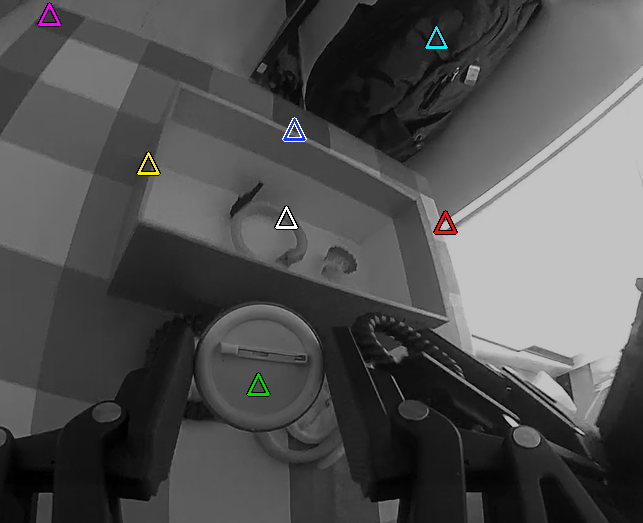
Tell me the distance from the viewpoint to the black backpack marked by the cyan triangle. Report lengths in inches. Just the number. 18.0
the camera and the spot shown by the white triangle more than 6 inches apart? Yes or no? yes
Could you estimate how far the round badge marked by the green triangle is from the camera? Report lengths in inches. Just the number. 4.5
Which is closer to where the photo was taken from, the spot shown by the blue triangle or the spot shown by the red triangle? spot shown by the blue triangle
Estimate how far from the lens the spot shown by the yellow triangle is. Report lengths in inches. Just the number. 6.4
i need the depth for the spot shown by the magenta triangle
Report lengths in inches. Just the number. 8.6
